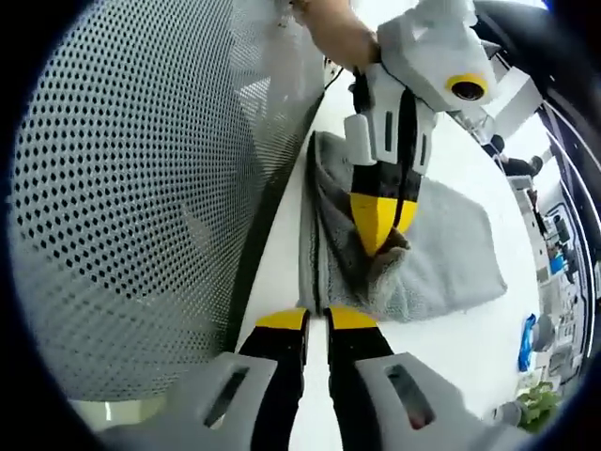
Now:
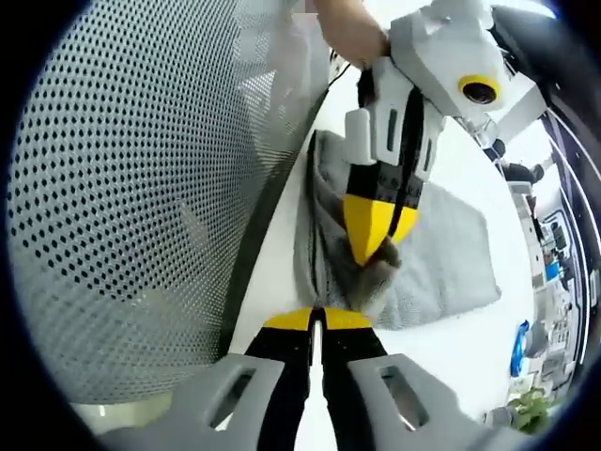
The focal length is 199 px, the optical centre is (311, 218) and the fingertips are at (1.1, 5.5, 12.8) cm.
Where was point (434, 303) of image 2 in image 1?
[439, 297]
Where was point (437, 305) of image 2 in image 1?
[442, 299]
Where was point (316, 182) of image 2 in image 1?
[320, 178]
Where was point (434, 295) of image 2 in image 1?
[439, 289]
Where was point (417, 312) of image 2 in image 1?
[423, 306]
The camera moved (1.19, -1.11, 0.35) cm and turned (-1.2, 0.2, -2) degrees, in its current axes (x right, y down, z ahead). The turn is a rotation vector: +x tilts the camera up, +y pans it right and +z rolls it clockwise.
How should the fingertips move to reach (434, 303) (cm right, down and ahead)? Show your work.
Match in image 1: (439, 297)
Lens distortion: too large to triangulate
Depth ≈ 16.8 cm
Right of the camera ≈ 13.0 cm
Down from the camera ≈ 8.9 cm
From the fingertips = (right, down, depth) - fingertips = (13.0, 8.9, 16.8) - (1.1, 5.5, 12.8) = (11.9, 3.4, 4.0) cm
Is that point where the fingertips would close? no
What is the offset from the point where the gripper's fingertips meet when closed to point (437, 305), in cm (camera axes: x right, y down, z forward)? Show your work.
Match in image 1: (442, 299)
Lens distortion: too large to triangulate
Depth ≈ 16.7 cm
Right of the camera ≈ 13.4 cm
Down from the camera ≈ 9.3 cm
From the fingertips = (right, down, depth) - fingertips = (13.4, 9.3, 16.7) - (1.1, 5.5, 12.8) = (12.3, 3.8, 3.9) cm
Is that point where the fingertips would close? no
